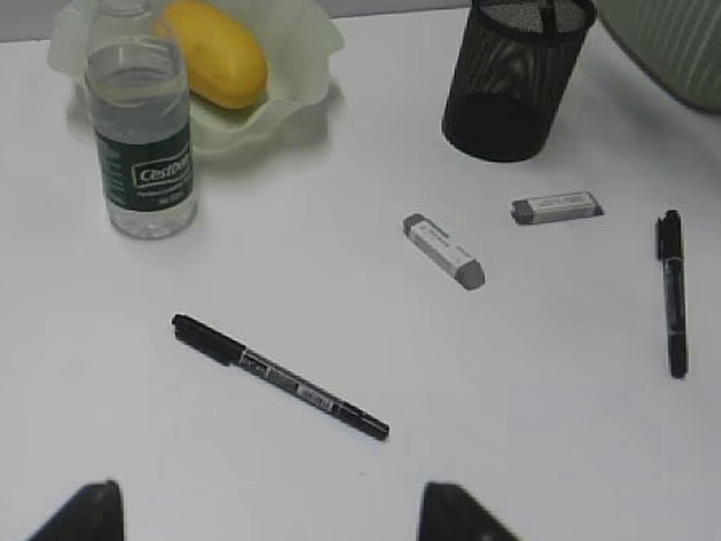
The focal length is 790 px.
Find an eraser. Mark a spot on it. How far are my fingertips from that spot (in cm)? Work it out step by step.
Where the fingertips would meet: pixel (265, 536), depth: about 12.0 cm
Eraser: pixel (460, 264), depth: about 49.3 cm
Ahead = object depth - fingertip depth = 49.3 - 12.0 = 37.3 cm
Right of the fingertips: about 12.8 cm
Down from the fingertips: about -7.2 cm
Total distance = sqrt(ahead^2 + right^2 + down^2) = sqrt(37.3^2 + 12.8^2 + (-7.2)^2) = 40.1 cm
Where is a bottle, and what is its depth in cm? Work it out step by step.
Pixel: (138, 87)
Edge pixels: (90, 110), (188, 95)
Apparent size = sqrt((188 - 90)^2 + (110 - 95)^2) = 99 px
True size: about 5.7 cm
Depth = focal length * true size / apparent size = 790 * 5.7 / 99 = 45.5 cm
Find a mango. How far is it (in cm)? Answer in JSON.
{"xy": [227, 68], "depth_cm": 57.1}
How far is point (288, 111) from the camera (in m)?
0.54
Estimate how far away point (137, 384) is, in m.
0.44
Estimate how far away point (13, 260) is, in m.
0.50
